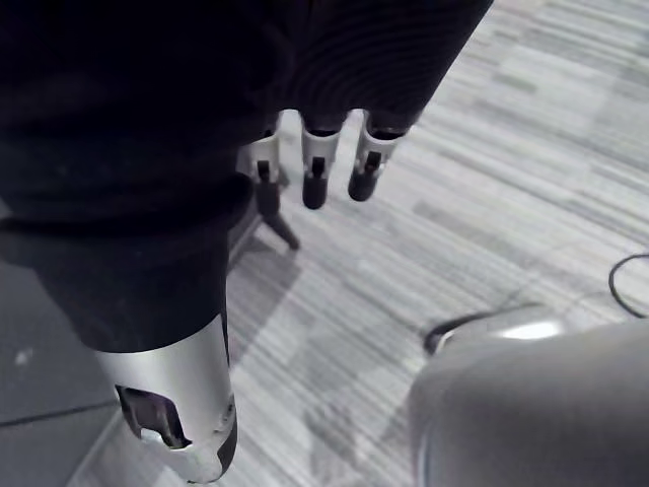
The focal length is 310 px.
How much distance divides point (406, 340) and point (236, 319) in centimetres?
34.0

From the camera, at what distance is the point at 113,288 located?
2.08 inches

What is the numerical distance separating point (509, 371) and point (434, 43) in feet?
0.61

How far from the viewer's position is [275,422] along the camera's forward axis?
22.47 inches

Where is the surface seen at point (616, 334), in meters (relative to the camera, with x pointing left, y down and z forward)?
(-0.174, 0.048, 0.175)

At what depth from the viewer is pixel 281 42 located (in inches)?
1.83

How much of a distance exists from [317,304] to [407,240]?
22.0 cm

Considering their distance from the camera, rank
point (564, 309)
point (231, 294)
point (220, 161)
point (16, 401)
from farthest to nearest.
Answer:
point (231, 294), point (564, 309), point (16, 401), point (220, 161)

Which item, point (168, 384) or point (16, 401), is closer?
point (168, 384)

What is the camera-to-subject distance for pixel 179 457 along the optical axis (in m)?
0.08

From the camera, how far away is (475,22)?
64 millimetres

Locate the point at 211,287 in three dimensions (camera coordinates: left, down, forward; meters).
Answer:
(0.024, 0.008, 0.069)

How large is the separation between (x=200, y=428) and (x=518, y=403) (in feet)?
0.55

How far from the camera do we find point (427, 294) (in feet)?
1.88

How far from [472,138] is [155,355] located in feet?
2.44

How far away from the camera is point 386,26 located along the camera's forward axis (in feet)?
0.19

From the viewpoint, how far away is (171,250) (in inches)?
2.13

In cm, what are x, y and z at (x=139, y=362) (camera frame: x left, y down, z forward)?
(3.6, 2.3, 6.3)

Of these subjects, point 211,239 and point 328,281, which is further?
point 328,281

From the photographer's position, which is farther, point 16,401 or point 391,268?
point 391,268

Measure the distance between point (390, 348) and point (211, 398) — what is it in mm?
526

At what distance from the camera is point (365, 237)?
63.2cm

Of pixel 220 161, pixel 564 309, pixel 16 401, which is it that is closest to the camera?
pixel 220 161
